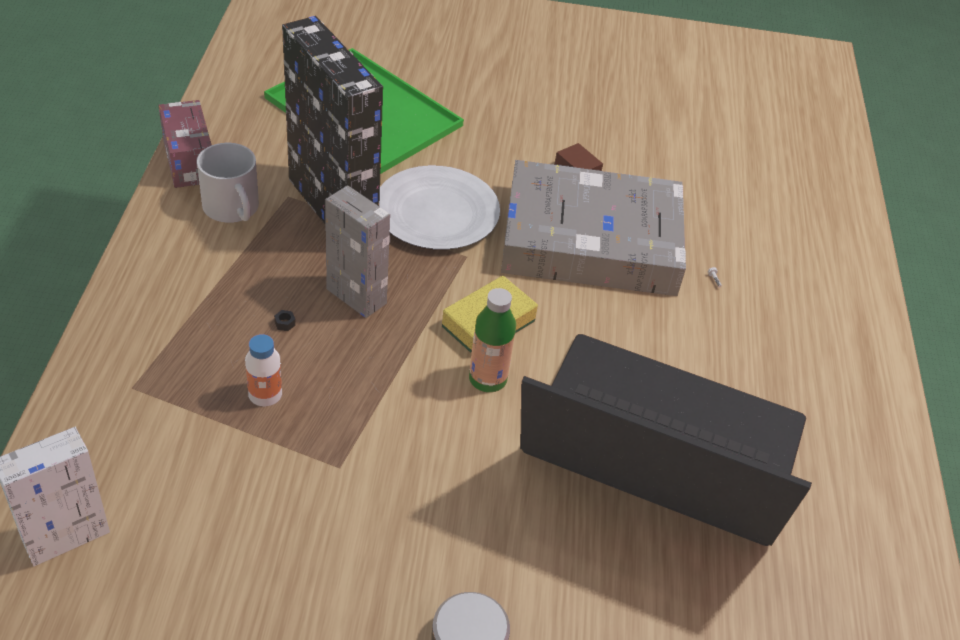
**please estimate depth for the mug @ column 232, row 191
In feet, please.**
5.4 feet.

**What is the depth value of the box @ column 330, row 116? In feet, please.**
5.1 feet.

**What is the direct line distance between the mug @ column 232, row 191 and the box @ column 330, row 116? In feet, please.**
0.7 feet.

**Could you estimate how far the laptop @ column 663, row 452 is from the camera? In feet, please.**
4.2 feet.

**What's the camera's distance to the spot at pixel column 804, row 105? In feet, please.**
6.7 feet.

**what depth is the spot at pixel column 421, row 231 at
In feet, please.**
5.6 feet.

**Give me the depth of the spot at pixel column 130, row 374. In feet, please.**
4.9 feet.

